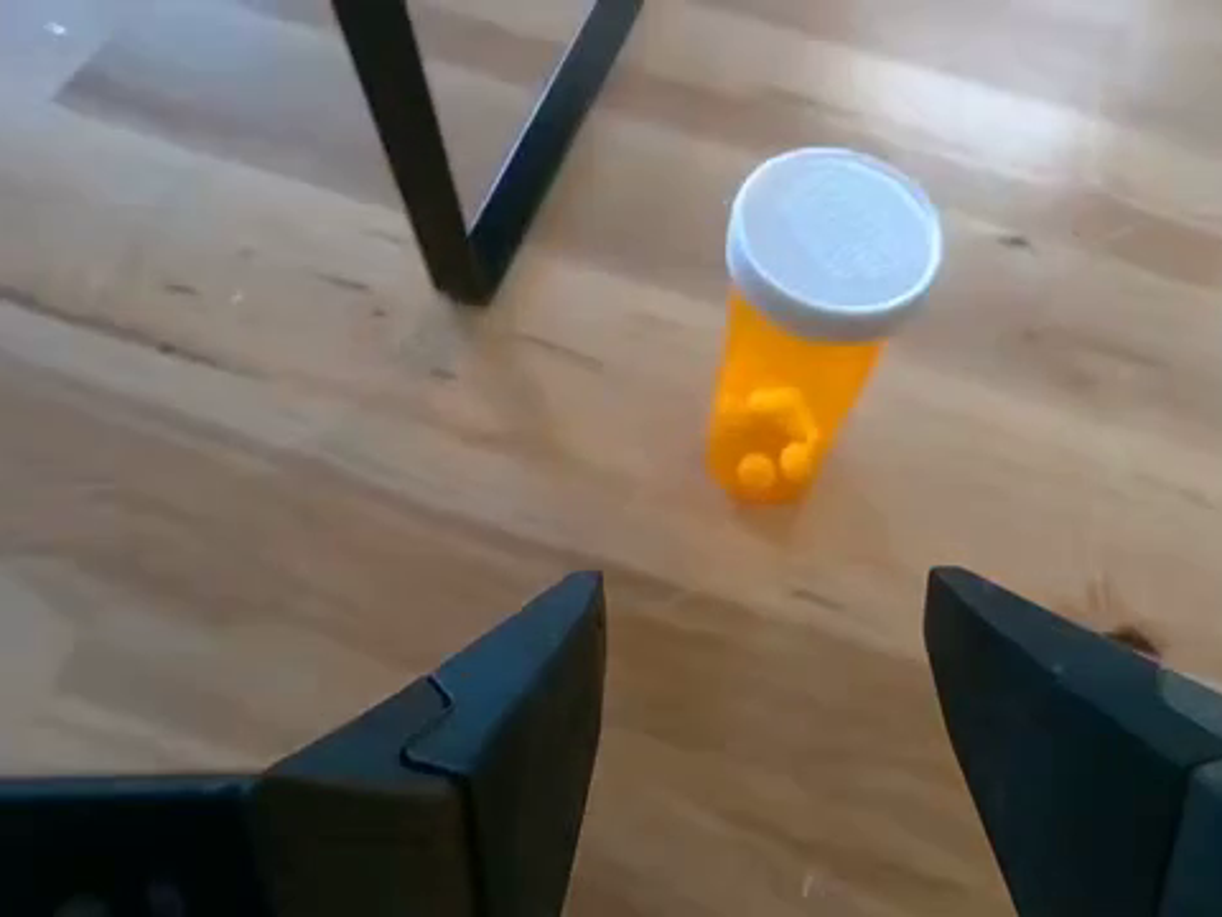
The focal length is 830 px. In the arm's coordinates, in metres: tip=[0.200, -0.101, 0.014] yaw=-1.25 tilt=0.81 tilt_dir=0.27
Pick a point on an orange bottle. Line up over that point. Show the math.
Orange bottle: at (805, 345)
Spot straight below the gripper: (755, 652)
Gap right in the picture ≈ 0.001 m
Gap up in the picture ≈ 0.026 m
Picture right, in the arm's axes = (cos(yaw), sin(yaw)) = (cos(-1.25), sin(-1.25)) = (0.315, -0.949)
Picture up, in the arm's axes = (-sin(yaw), cos(yaw)) = (0.949, 0.315)
Move = gap right × picture right + gap up × picture up = 0.001 × (0.315, -0.949) + 0.026 × (0.949, 0.315) = (0.025, 0.007) m
Target = tip + move = (0.200, -0.101) + (0.025, 0.007) = (0.225, -0.094) m
Length of the move = √(0.025² + 0.007²) = 0.026 m
Lined up before the move (within 0.02 m)? 0.026 ≥ 0.02, so no
